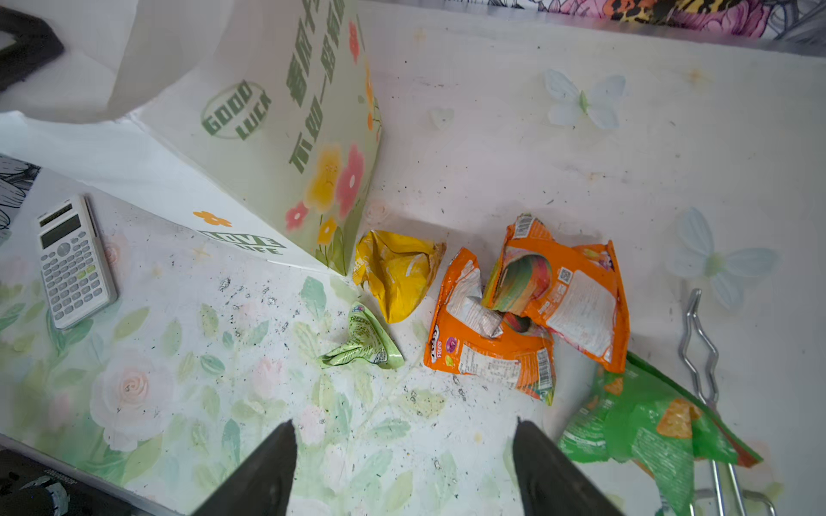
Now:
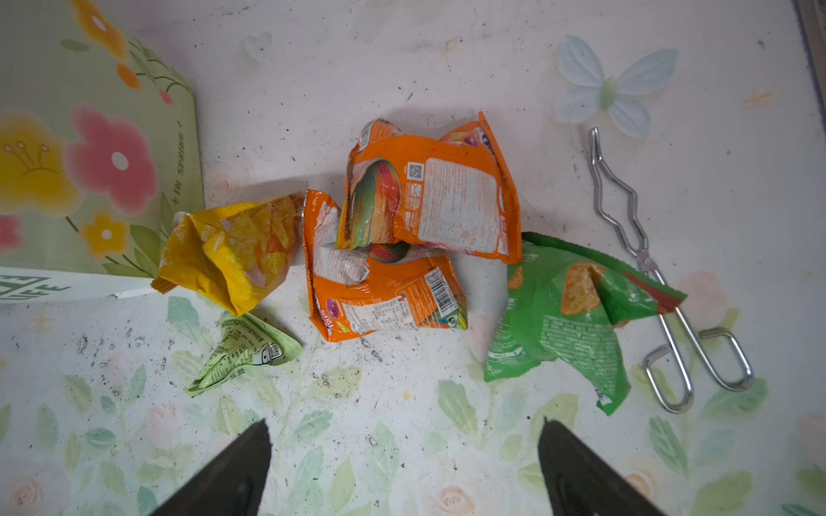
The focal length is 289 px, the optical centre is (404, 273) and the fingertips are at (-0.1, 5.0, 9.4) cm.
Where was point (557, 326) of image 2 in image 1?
[649, 439]
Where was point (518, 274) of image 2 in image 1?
[618, 383]
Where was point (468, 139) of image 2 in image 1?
[601, 262]
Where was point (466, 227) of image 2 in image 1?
[587, 330]
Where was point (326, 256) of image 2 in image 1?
[469, 306]
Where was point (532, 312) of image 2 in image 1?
[630, 419]
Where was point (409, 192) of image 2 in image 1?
[556, 289]
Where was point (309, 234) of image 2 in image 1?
[452, 280]
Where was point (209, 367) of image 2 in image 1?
[342, 350]
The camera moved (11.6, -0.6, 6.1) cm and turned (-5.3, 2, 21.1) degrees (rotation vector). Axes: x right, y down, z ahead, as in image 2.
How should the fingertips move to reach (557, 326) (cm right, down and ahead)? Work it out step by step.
Same point in image 1: (649, 439)
Lens distortion: small
With the camera's turn undone = (649, 439) rotated by (5.3, -2, -21.1) degrees = (660, 312)
Disparity in x = 660 - 557 = 103 px
Pixels from centre = 660 - 404 = 256 px
Depth = (focal length · move right - pixels from centre · move ahead) / disparity = (289 · 11.6 - 256 · 6.1) / 103 = (3352.4 - 1561.6) / 103 = 1790.8 / 103 = 17.4 cm
Right of the camera ≈ 9.2 cm
Down from the camera ≈ 3.0 cm
From the fingertips = (right, down, depth) - fingertips = (9.2, 3.0, 17.4) - (-0.1, 5.0, 9.4) = (9.3, -2.0, 8.0) cm
Between the fingers? no
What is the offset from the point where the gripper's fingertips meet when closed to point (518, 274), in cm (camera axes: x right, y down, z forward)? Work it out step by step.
Same point in image 1: (618, 383)
Lens distortion: small
With the camera's turn undone = (618, 383) rotated by (5.3, -2, -21.1) degrees = (619, 274)
Disparity in x = 619 - 518 = 101 px
Pixels from centre = 619 - 404 = 215 px
Depth = (focal length · move right - pixels from centre · move ahead) / disparity = (289 · 11.6 - 215 · 6.1) / 101 = (3352.4 - 1311.5) / 101 = 2040.9 / 101 = 20.2 cm
Right of the camera = (x - centre x) · depth / focal length = (518 - 404) · 20.2 / 289 = 8.0 cm
Down from the camera = (y - centre y) · depth / focal length = (274 - 273) · 20.2 / 289 = 0.1 cm
From the fingertips = (right, down, depth) - fingertips = (8.0, 0.1, 20.2) - (-0.1, 5.0, 9.4) = (8.1, -4.9, 10.8) cm
Between the fingers? no
